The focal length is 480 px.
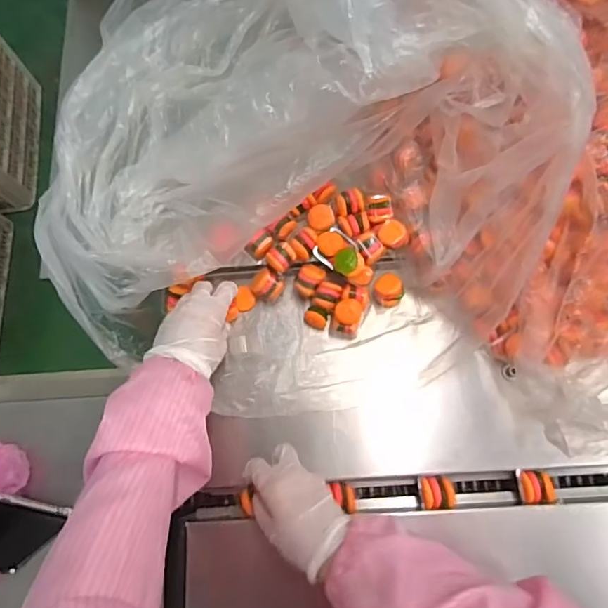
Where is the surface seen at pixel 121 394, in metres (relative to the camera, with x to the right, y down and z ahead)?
(-0.152, 0.072, 0.405)

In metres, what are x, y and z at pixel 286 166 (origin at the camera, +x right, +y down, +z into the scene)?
(-0.018, -0.139, 0.465)

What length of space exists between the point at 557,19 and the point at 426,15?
0.101 metres

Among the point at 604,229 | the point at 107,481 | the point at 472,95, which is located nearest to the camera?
the point at 107,481

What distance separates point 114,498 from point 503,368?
1.345ft

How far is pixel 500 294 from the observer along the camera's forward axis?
51.3 centimetres

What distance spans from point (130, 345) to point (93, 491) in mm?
219

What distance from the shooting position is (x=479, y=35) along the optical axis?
1.294 ft

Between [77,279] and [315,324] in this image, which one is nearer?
[77,279]

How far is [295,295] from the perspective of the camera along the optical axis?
0.570 metres

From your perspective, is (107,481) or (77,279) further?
(77,279)

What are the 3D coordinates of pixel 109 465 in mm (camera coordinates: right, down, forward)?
(-149, 120, 377)

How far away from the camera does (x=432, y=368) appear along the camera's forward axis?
52.9 cm

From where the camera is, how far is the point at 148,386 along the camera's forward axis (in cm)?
40.8

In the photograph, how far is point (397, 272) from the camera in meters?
0.563

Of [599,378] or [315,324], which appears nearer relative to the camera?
[599,378]

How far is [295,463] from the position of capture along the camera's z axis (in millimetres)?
474

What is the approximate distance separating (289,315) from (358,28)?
1.026ft

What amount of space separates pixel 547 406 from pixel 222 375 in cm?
33.5

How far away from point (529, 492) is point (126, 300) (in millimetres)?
461

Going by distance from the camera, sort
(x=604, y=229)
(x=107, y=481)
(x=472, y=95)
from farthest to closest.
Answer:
(x=604, y=229), (x=472, y=95), (x=107, y=481)

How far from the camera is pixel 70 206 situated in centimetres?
47.7

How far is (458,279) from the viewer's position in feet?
1.746
